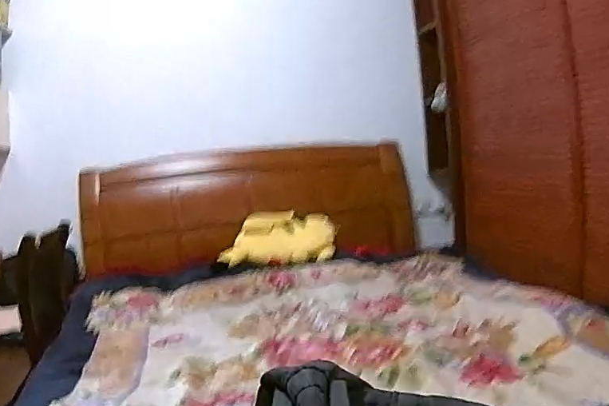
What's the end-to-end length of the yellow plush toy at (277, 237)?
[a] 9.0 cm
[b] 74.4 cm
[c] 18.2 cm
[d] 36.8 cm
d
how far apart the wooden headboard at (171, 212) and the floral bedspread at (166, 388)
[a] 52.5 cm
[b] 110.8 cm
b
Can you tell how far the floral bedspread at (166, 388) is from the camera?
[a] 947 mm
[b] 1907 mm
a
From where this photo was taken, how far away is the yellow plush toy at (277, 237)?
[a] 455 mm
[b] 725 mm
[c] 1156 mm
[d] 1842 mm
d
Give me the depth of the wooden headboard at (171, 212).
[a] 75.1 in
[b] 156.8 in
a
